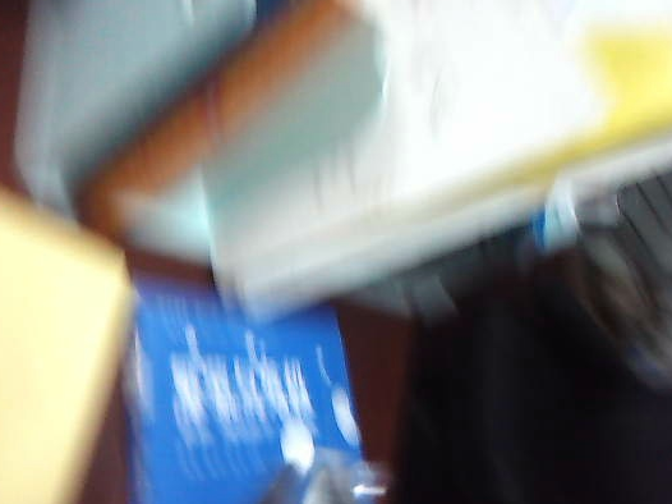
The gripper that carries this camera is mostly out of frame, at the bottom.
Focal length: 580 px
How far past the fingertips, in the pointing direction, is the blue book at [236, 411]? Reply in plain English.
18.1 cm more.
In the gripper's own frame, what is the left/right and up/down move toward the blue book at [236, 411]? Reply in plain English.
You'd move 6.4 cm to the left and 16.5 cm down.
